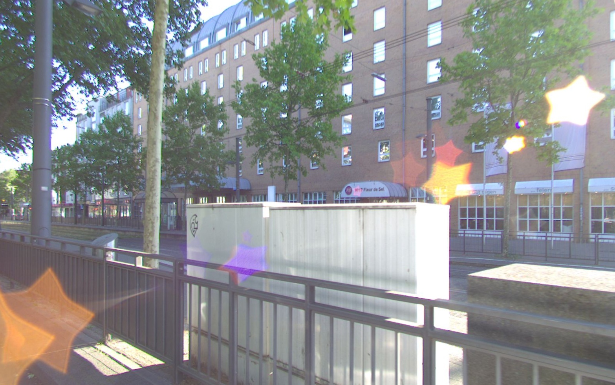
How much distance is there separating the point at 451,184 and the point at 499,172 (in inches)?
277

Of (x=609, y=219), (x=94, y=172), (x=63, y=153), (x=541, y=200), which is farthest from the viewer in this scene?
(x=63, y=153)

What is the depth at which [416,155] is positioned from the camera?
101ft

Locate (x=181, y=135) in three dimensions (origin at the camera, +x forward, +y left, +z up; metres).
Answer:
(27.97, 9.01, 3.98)

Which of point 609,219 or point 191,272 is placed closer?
point 191,272

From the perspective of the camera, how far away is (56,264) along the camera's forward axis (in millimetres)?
5064

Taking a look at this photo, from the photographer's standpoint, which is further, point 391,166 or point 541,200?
point 391,166

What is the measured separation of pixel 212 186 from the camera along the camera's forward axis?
31765mm

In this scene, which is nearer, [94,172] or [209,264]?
[209,264]

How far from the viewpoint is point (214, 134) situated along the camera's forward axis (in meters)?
29.7

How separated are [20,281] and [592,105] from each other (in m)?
15.1

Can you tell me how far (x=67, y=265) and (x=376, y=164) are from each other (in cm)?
3013

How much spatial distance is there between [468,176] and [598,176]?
7395mm

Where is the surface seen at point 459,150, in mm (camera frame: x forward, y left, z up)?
(28709, -10977, 2945)

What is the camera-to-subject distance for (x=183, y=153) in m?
27.9

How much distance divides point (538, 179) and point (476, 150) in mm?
4375

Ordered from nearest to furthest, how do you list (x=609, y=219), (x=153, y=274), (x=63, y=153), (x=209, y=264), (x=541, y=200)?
(x=153, y=274) < (x=209, y=264) < (x=541, y=200) < (x=609, y=219) < (x=63, y=153)

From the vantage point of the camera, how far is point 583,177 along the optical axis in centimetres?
2369

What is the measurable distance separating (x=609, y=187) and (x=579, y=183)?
150 centimetres

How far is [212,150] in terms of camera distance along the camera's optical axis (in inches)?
1265

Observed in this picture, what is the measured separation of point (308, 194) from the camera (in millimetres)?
38761

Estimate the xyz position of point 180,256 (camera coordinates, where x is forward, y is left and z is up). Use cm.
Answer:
(1478, 483, -240)

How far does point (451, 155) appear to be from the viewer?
95.5 feet
